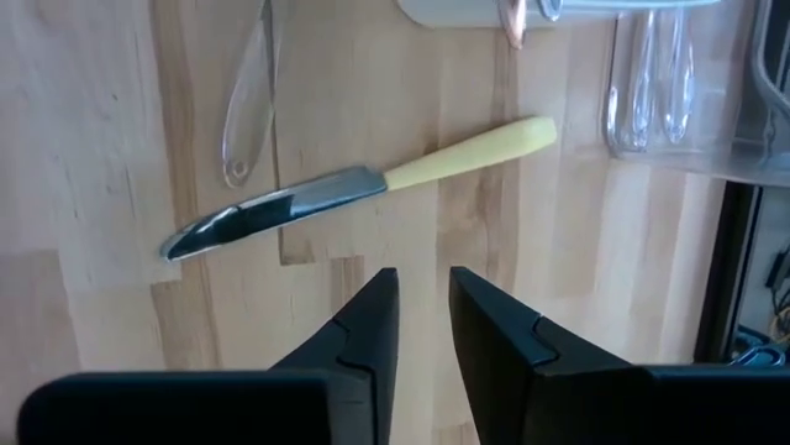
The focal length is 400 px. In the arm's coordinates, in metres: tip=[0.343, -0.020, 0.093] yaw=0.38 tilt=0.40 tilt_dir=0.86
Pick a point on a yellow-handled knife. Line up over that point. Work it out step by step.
Yellow-handled knife: pixel (369, 186)
Spot straight below the gripper: (342, 221)
Offset right in the picture ≈ 0.013 m
Offset up in the picture ≈ 0.017 m
Picture right, in the arm's axes = (cos(yaw), sin(yaw)) = (cos(0.38), sin(0.38)) = (0.929, 0.371)
Picture up, in the arm's axes = (-sin(yaw), cos(yaw)) = (-0.371, 0.929)
Move = offset right · picture right + offset up · picture up = 0.013 · (0.929, 0.371) + 0.017 · (-0.371, 0.929) = (0.006, 0.021) m
Goal = tip + move = (0.343, -0.020) + (0.006, 0.021) = (0.349, 0.001) m
Distance to move = √(0.006² + 0.021²) = 0.022 m
Lined up already (within 0.02 m)? 0.022 ≥ 0.02, so no
